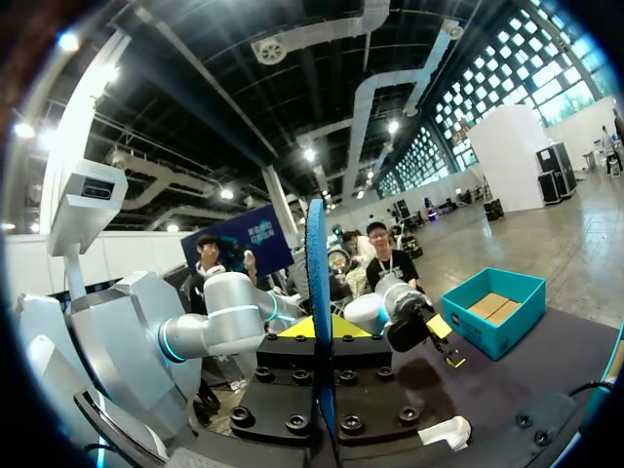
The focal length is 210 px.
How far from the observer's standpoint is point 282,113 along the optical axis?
4.859 metres

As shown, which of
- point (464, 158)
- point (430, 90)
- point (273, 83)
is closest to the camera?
point (273, 83)

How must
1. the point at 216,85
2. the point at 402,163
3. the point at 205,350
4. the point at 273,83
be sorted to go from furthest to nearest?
1. the point at 402,163
2. the point at 273,83
3. the point at 216,85
4. the point at 205,350

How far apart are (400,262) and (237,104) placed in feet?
15.813

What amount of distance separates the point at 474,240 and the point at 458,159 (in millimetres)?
4203

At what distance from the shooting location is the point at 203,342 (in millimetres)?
357

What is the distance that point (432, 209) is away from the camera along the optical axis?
679.5 cm

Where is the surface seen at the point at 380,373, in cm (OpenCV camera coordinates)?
(2.1, 5.1, 6.5)

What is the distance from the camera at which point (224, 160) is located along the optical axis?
18.599 ft

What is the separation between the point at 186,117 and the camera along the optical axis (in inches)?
123.95

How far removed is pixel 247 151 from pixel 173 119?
7.872 ft

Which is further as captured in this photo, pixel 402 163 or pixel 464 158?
pixel 402 163

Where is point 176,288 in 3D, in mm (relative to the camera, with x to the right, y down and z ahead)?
(-2115, 688, 2308)

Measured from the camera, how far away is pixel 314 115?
529.0 centimetres

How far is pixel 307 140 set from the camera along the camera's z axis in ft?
19.600

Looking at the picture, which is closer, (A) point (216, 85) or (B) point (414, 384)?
(B) point (414, 384)

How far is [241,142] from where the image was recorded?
15.638 ft

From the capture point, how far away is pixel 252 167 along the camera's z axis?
6350mm

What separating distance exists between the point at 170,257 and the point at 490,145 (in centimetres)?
750.7

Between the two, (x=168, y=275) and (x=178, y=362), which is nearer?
(x=178, y=362)

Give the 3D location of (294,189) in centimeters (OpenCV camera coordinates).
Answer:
(-109.1, -178.7, 711.9)

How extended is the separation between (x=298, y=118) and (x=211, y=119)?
280.4 cm

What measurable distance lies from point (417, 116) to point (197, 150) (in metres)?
7.672
